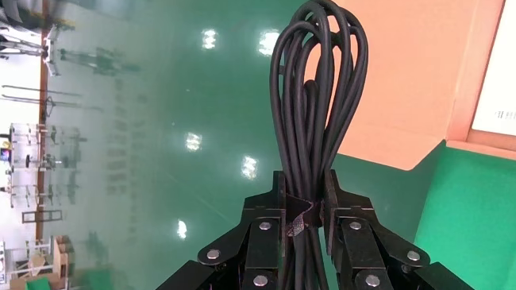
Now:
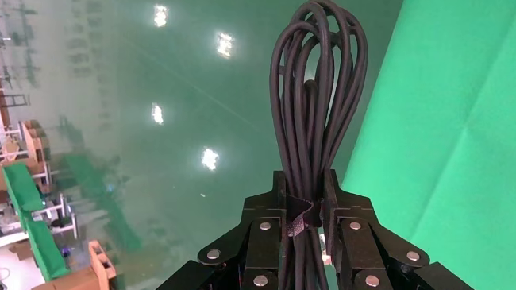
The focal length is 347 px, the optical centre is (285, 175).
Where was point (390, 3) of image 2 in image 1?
[410, 200]
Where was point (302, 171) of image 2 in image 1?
on the gripper
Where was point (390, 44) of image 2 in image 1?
[413, 232]
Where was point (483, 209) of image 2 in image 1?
out of view
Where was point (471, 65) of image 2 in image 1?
[486, 260]
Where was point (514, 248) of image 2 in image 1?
out of view
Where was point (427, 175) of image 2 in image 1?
out of view
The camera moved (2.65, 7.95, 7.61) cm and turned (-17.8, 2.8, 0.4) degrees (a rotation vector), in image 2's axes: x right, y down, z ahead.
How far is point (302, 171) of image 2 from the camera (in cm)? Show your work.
Same point in image 1: it moves with the camera, so can't triangulate
Depth by eye ≈ 15.9 cm
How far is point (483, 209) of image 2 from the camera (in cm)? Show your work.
Same point in image 1: out of view, so can't triangulate
Depth by eye ≈ 37.1 cm
